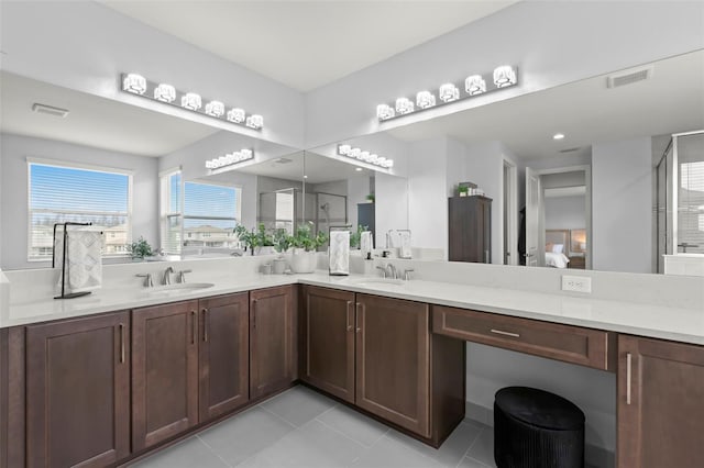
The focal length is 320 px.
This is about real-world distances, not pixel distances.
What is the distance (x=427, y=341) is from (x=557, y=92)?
63.5 inches

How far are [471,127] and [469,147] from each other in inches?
5.3

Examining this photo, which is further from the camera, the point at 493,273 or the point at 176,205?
the point at 176,205

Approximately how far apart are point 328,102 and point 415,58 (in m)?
0.95

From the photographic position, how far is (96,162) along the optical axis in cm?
201

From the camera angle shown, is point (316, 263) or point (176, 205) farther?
point (316, 263)

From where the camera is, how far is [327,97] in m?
3.10

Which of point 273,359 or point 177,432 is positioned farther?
point 273,359

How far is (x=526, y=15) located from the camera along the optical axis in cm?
194

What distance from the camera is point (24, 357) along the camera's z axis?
4.34 ft

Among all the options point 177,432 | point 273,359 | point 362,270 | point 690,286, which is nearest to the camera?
point 690,286

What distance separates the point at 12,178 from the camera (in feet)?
5.70

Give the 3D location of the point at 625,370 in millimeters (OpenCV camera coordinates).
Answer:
(1018, 510, 1186)

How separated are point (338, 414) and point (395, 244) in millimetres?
1303

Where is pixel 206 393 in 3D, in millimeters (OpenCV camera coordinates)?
(-878, 964, 1918)

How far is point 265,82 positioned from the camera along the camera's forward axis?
9.68ft

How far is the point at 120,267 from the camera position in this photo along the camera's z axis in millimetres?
2053

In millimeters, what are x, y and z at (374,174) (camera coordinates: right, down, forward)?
(196, -521, 2766)

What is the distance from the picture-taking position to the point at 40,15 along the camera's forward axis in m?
1.75

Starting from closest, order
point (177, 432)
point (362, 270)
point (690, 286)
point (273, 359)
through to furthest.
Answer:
point (690, 286) < point (177, 432) < point (273, 359) < point (362, 270)

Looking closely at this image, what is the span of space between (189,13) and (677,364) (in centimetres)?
307

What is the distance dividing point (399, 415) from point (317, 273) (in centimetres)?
142

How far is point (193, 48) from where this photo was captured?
8.03ft
